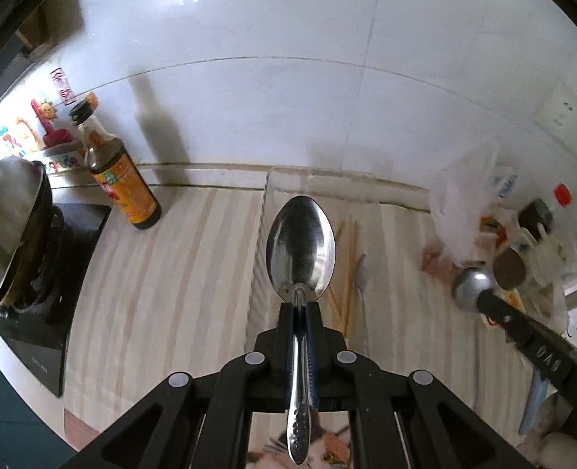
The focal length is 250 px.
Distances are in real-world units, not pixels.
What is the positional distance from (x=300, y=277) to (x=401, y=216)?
1.092 ft

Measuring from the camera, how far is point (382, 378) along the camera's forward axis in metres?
0.060

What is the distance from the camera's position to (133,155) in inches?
15.13

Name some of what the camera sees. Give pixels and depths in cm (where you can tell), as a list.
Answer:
- clear tray [264,214]
- striped counter [167,278]: 34.0 cm

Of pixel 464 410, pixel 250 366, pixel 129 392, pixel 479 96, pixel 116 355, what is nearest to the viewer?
pixel 464 410

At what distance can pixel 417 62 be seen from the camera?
7.72 inches

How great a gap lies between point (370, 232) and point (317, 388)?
341mm

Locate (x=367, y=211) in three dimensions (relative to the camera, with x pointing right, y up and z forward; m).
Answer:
(0.132, 0.040, 0.397)

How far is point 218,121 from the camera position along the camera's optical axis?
316 millimetres

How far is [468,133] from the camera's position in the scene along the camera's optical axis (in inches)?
10.02

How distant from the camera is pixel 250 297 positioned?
329mm

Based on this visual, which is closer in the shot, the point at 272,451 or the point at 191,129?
the point at 272,451

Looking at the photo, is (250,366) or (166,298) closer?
(250,366)

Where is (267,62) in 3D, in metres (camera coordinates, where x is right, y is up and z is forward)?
(-0.026, 0.197, 0.231)

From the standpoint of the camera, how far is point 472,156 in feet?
0.863

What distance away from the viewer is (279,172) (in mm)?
389

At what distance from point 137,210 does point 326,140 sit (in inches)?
12.11

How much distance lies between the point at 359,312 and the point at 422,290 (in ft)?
0.364
